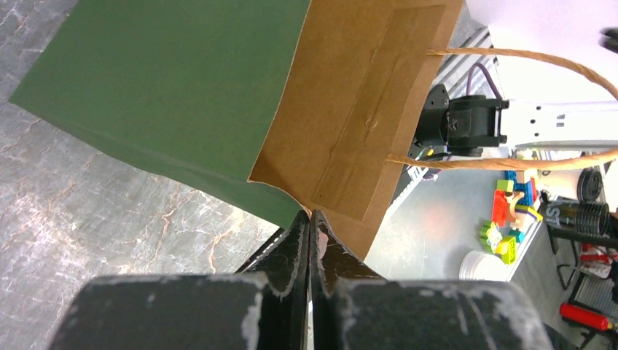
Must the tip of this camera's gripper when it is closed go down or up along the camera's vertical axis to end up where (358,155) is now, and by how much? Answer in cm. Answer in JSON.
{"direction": "up", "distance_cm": 3.1}

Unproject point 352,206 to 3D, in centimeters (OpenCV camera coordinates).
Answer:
(2.3, 1.8, 18.7)

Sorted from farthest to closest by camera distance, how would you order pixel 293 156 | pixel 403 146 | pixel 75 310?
pixel 293 156, pixel 403 146, pixel 75 310

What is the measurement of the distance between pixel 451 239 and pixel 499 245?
15.8cm

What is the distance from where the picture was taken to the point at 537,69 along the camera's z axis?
659 mm

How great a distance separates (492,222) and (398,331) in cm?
81.0

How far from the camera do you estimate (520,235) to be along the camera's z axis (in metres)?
0.779

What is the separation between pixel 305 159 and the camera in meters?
0.215

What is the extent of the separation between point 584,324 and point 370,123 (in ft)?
13.508

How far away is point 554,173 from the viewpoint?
788mm

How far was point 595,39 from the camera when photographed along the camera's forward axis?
565 millimetres

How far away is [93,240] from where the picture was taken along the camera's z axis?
1.017 feet

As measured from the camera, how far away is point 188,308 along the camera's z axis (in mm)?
32

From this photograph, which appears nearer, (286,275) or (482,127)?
(286,275)

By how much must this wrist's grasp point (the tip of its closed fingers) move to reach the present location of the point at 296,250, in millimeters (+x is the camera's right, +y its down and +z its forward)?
(-3, 3, -56)

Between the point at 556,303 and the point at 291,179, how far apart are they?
387.2cm

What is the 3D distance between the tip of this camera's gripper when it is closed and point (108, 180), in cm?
26.1

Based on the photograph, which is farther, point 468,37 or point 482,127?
point 468,37

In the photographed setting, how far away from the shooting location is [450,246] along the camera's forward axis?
65.8cm

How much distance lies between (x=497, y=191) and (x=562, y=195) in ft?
0.656

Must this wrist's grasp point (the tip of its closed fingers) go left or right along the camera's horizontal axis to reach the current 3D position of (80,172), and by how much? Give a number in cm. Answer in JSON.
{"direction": "left", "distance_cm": 22.2}

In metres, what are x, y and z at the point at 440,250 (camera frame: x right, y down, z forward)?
(0.258, 0.152, 0.641)

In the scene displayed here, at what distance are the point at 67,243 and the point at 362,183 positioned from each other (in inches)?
11.52

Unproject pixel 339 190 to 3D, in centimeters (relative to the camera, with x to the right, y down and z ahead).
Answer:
(1.6, 0.9, 19.5)

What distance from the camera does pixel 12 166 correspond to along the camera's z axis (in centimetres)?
27.2

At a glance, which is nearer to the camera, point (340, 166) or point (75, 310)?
point (75, 310)

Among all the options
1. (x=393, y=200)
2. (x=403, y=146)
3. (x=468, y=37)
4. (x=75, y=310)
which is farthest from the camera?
(x=468, y=37)
